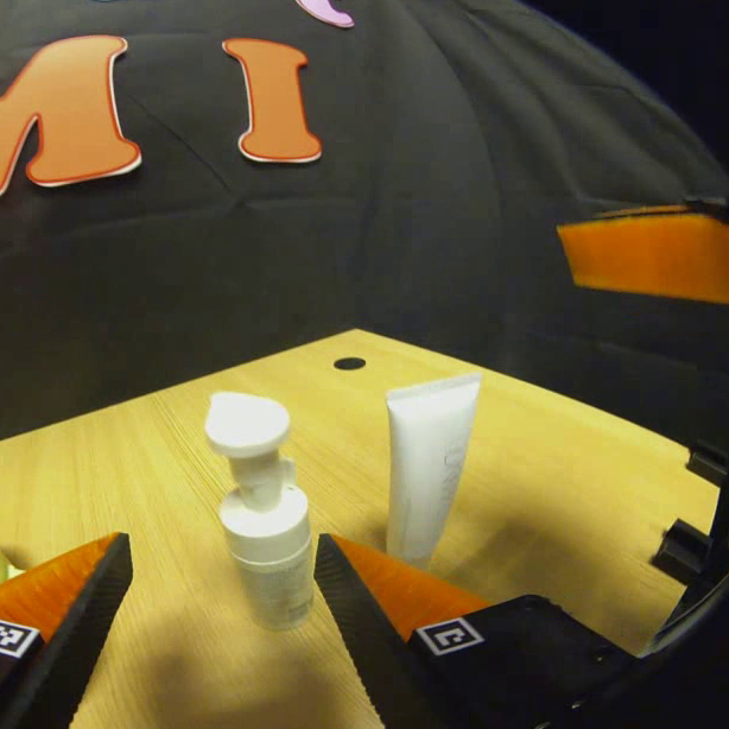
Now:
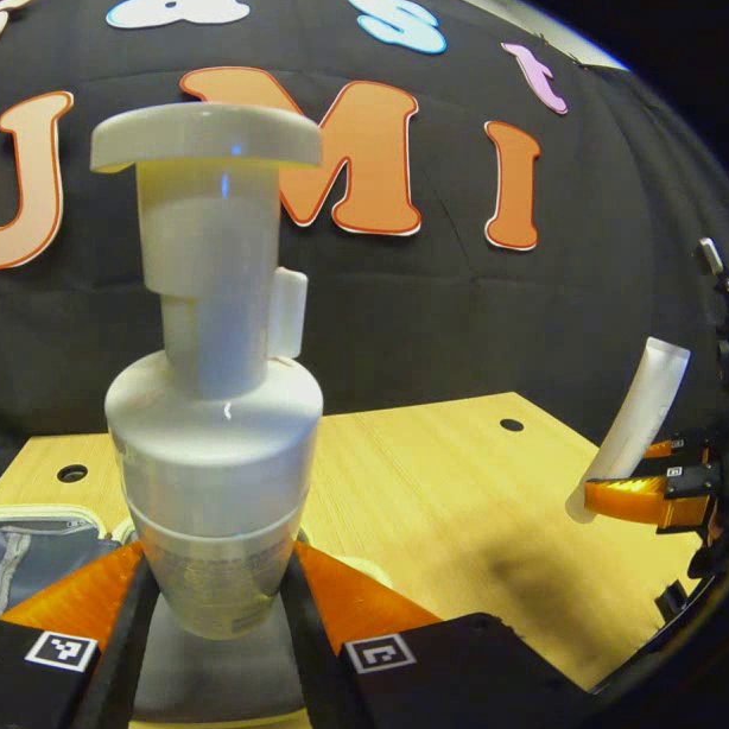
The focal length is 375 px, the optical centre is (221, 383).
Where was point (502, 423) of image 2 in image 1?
[337, 364]
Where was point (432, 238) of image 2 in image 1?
[165, 168]
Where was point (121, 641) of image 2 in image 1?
on the gripper
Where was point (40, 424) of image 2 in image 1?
out of view
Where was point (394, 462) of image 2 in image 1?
[180, 444]
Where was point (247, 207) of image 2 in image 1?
moved
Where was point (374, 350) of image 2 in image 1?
[127, 315]
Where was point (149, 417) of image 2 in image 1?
moved
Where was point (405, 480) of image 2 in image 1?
[191, 464]
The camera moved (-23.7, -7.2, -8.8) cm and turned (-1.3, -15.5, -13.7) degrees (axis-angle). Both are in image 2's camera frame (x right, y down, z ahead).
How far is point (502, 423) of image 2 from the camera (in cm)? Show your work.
In image 1: (337, 364)
Lens distortion: too large to triangulate
Depth ≈ 63.0 cm
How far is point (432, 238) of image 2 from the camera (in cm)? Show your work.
In image 1: (165, 168)
Lens distortion: too large to triangulate
Depth ≈ 52.5 cm
